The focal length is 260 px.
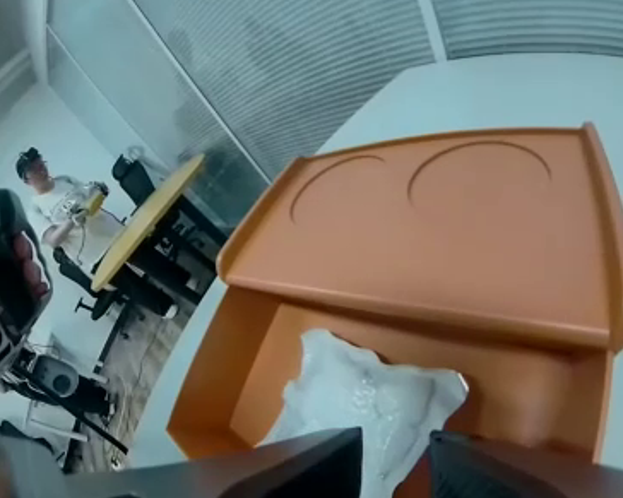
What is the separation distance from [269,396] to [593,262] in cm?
22.3

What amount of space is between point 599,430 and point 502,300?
0.06 metres

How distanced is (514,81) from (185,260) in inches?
120.49

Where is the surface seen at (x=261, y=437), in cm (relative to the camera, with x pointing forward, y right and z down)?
(17.1, -4.7, 13.8)

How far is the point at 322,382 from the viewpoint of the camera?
15.3 centimetres

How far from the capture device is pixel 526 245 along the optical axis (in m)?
0.09

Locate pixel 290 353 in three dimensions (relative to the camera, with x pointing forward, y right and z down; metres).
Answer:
(0.203, -0.020, 0.083)

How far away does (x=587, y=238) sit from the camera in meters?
0.07

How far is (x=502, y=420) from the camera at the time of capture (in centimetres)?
8.7

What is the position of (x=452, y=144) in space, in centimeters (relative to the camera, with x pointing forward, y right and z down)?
(16.0, 9.2, -7.7)

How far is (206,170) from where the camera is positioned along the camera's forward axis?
1909mm

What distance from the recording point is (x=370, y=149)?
8.42 inches

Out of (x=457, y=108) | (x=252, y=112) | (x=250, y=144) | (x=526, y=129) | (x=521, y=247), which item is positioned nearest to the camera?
(x=521, y=247)

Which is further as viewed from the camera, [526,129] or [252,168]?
[252,168]

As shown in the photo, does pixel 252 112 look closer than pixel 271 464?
No

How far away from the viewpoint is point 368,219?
6.10 inches

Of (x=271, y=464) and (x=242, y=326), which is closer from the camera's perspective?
(x=271, y=464)

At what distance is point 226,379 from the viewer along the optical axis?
0.20 metres

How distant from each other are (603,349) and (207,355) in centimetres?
23.6

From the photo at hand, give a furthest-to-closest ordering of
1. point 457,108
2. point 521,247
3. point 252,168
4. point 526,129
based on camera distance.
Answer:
point 252,168, point 457,108, point 526,129, point 521,247

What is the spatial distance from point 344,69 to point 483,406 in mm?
972

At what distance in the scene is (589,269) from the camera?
60 mm
